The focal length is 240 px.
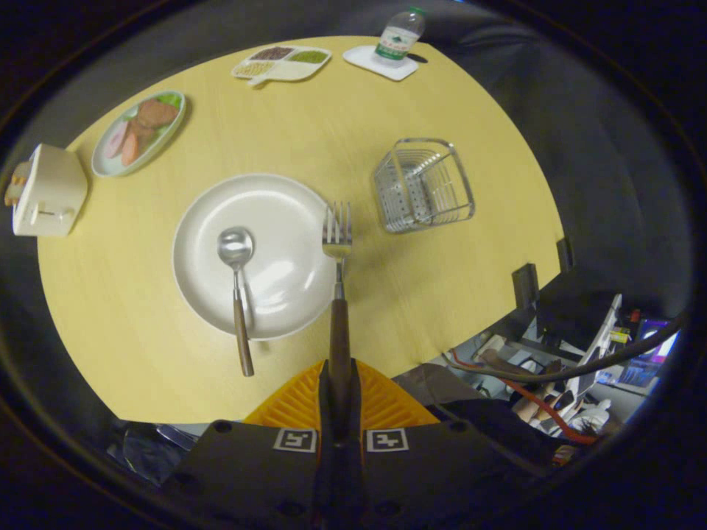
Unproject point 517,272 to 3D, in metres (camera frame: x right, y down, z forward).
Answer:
(0.280, 0.012, 0.344)

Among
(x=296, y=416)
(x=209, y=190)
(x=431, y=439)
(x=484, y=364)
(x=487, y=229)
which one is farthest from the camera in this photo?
(x=484, y=364)

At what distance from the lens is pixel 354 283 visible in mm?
296

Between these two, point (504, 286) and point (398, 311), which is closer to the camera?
point (398, 311)

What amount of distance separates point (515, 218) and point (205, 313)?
507 mm

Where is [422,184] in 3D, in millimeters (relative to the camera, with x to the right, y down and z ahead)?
(95, -128, 308)

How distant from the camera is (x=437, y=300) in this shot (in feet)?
1.044

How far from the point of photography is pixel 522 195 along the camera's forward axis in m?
0.361

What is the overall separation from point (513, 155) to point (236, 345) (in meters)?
0.617

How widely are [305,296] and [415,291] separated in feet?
0.468

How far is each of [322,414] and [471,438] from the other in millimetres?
58

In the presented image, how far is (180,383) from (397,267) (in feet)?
1.232

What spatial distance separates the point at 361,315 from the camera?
0.297 metres

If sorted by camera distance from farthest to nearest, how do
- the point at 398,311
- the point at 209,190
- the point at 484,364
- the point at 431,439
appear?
the point at 484,364
the point at 398,311
the point at 209,190
the point at 431,439

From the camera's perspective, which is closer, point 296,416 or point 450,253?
point 296,416

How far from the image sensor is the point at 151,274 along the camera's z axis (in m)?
0.245

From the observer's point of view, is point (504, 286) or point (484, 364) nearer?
point (504, 286)

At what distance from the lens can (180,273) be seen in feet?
0.779

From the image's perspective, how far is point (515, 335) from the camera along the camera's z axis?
83.7 centimetres

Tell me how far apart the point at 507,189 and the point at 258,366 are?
0.516 meters

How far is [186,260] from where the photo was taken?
24.5 centimetres

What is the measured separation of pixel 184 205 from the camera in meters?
0.255

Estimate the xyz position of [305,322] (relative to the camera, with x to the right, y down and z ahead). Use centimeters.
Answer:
(-5.3, 7.3, 25.7)
